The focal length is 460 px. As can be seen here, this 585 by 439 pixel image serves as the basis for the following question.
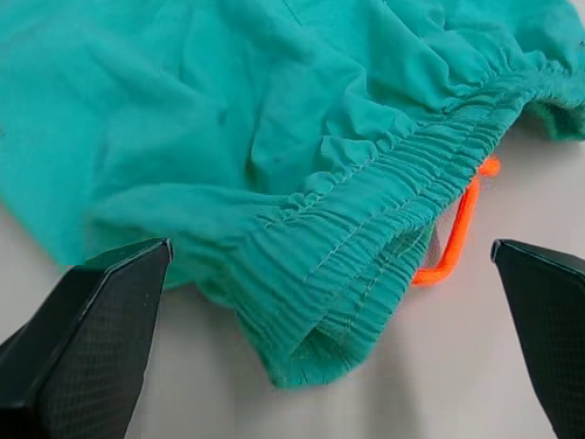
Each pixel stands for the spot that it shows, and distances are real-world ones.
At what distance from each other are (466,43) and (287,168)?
7.7 cm

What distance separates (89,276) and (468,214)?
10.8 centimetres

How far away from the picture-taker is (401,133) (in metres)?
0.132

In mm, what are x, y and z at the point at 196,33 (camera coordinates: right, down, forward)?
(-35, -69, 166)

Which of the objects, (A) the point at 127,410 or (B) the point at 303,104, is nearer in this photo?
(A) the point at 127,410

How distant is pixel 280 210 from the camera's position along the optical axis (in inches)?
4.39

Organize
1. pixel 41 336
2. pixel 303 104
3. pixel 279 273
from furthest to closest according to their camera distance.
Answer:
1. pixel 303 104
2. pixel 279 273
3. pixel 41 336

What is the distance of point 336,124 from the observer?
0.458 feet

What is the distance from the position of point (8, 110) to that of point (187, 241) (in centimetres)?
8.7

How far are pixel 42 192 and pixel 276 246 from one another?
3.19 inches

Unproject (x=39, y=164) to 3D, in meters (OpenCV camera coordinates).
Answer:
(-0.078, -0.017, 0.142)

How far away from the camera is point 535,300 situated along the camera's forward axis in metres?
0.085

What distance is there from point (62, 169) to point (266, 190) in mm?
64

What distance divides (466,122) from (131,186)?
10.1 cm

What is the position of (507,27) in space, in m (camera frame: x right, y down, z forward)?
(0.082, -0.074, 0.168)

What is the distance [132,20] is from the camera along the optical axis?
0.568 feet

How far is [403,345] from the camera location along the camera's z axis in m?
0.133

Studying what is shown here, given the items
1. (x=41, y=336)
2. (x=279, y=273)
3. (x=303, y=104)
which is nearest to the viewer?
(x=41, y=336)

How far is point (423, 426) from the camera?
0.125m

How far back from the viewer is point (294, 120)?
0.142 metres

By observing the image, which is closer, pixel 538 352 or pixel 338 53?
pixel 538 352

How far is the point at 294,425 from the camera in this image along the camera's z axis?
0.125 metres

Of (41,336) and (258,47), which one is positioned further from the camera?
(258,47)
